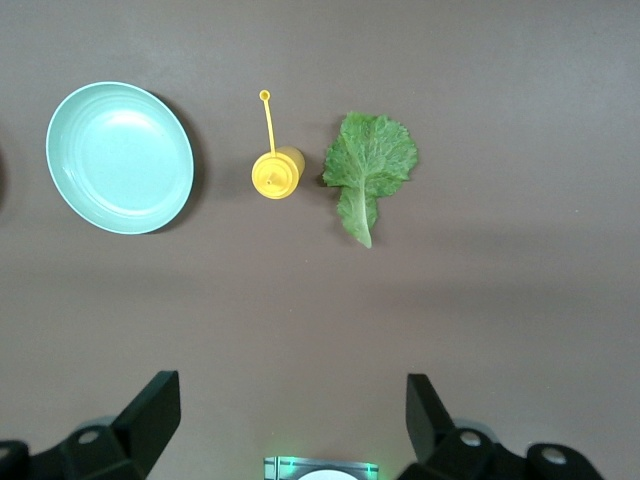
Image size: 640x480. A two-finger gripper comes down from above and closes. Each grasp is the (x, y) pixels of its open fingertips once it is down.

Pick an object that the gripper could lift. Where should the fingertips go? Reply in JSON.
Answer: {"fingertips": [[259, 204], [292, 131]]}

